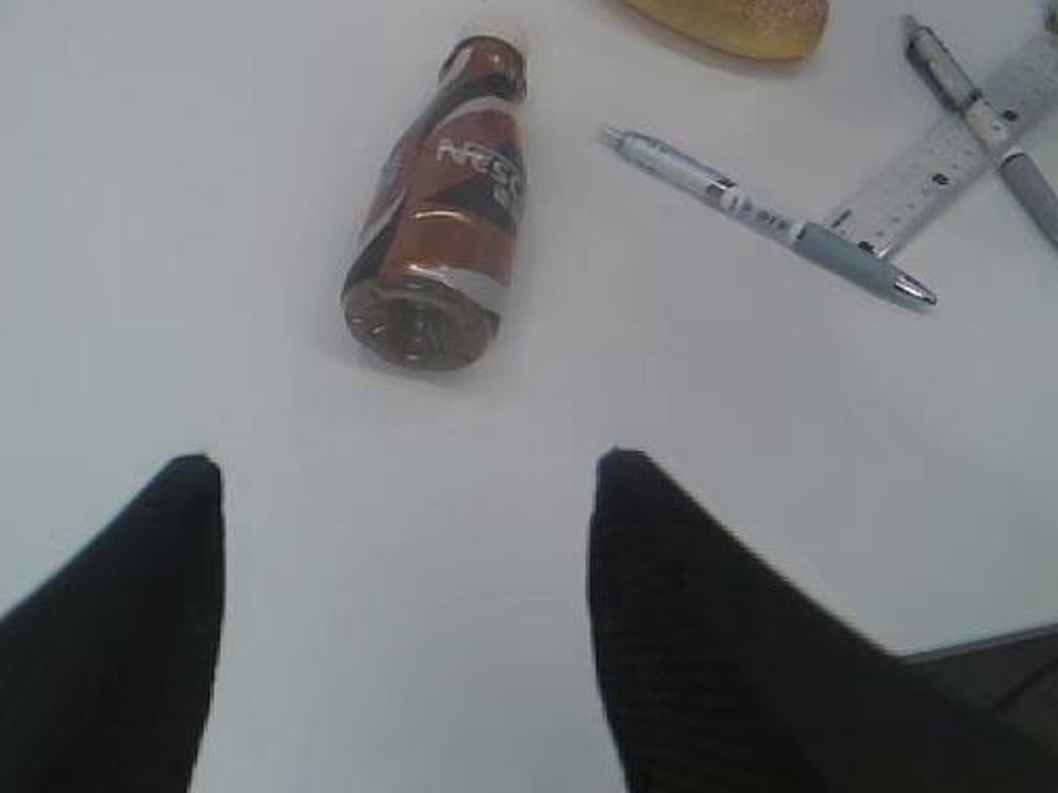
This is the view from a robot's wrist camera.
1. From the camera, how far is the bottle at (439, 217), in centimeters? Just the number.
36.4
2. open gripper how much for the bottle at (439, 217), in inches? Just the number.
2.2
